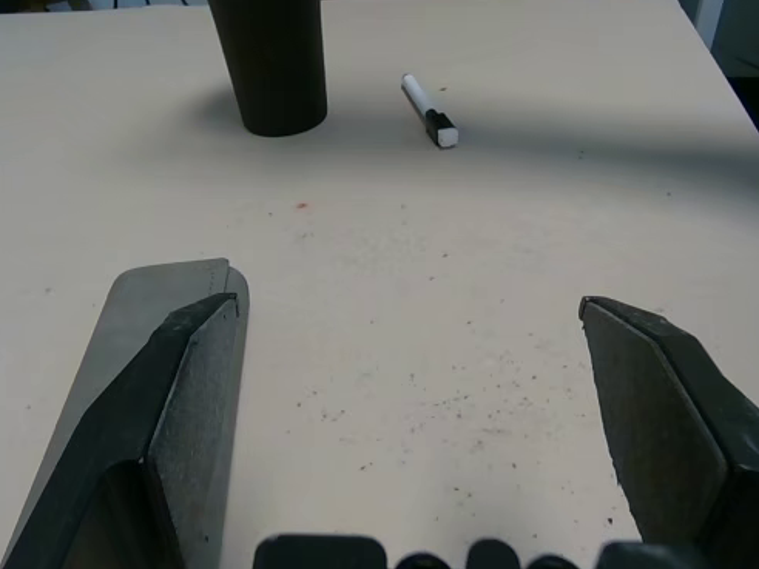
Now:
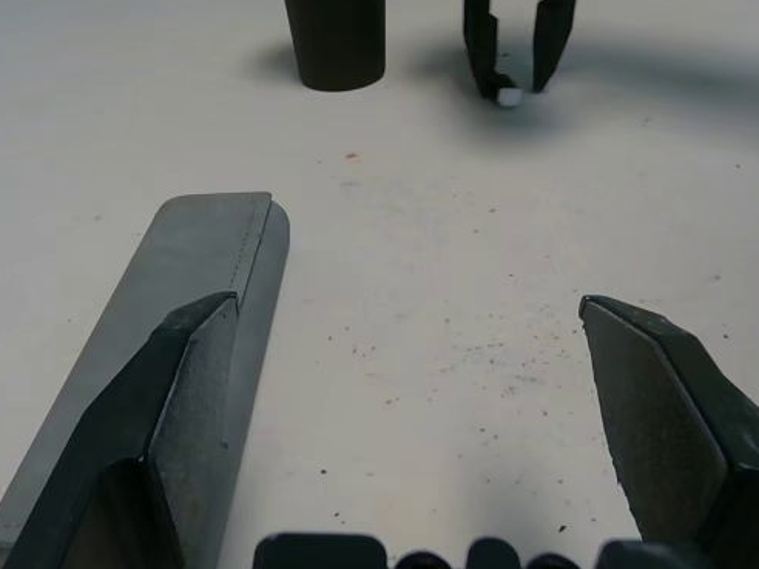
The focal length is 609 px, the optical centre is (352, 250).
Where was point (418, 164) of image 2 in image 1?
[369, 210]
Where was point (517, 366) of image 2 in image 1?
[483, 418]
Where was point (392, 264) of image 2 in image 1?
[353, 319]
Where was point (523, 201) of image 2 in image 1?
[474, 243]
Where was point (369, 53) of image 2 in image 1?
[310, 97]
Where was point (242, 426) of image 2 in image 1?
[220, 508]
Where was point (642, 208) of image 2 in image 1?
[586, 244]
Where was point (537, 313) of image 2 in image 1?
[497, 361]
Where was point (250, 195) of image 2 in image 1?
[207, 262]
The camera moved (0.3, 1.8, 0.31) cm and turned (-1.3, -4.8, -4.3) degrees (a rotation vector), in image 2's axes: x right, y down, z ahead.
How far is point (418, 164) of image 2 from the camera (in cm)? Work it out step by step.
In image 1: (369, 210)
Lens distortion: small
Without the rotation = (369, 210) rotated by (1.3, 4.8, 4.3) degrees = (424, 199)
Parallax in y = 199 - 164 = 35 px
Pixels from centre = 199 - 250 = -51 px
Depth = (focal length × move down - pixels from centre × move ahead) / parallax = (609 × 1.8 - (-51) × 0.31) / 35 = (1096.2 - (-15.81)) / 35 = 1112.01 / 35 = 31.8 cm
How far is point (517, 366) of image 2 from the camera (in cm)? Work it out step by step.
In image 1: (483, 418)
Lens distortion: small
Without the rotation = (483, 418) rotated by (1.3, 4.8, 4.3) degrees = (524, 418)
Parallax in y = 418 - 366 = 52 px
Pixels from centre = 418 - 250 = 168 px
Depth = (focal length × move down - pixels from centre × move ahead) / parallax = (609 × 1.8 - 168 × 0.31) / 52 = (1096.2 - 52.08) / 52 = 1044.12 / 52 = 20.1 cm
